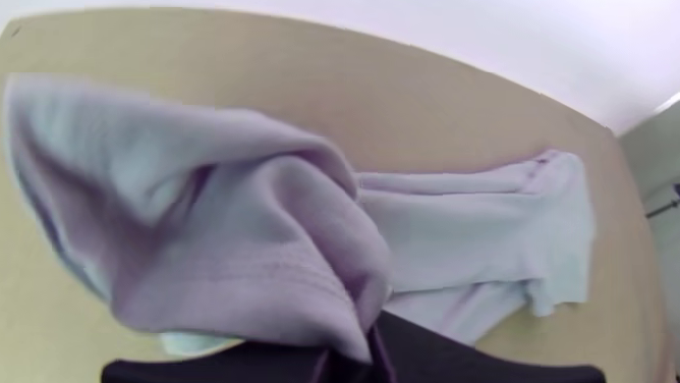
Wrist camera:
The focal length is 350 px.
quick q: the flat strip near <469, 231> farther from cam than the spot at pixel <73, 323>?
Yes.
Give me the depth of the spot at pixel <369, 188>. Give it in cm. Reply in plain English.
The spot at pixel <369, 188> is at a depth of 30.0 cm.
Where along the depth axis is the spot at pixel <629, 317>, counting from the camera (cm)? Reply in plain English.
The photo places the spot at pixel <629, 317> at a depth of 43.3 cm.
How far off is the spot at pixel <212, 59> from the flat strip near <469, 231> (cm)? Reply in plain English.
Going straight from the flat strip near <469, 231> to the spot at pixel <212, 59> covers 29.2 cm.
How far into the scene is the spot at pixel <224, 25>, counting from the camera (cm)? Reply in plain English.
The camera is separated from the spot at pixel <224, 25> by 32.5 cm.
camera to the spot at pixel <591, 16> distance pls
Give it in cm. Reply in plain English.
The range from the camera to the spot at pixel <591, 16> is 42.0 cm.
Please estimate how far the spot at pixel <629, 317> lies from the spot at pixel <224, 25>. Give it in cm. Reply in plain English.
The real-world distance between the spot at pixel <629, 317> and the spot at pixel <224, 25> is approximately 74.8 cm.
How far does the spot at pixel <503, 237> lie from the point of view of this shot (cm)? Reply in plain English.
The spot at pixel <503, 237> appears at a camera distance of 33.2 cm.
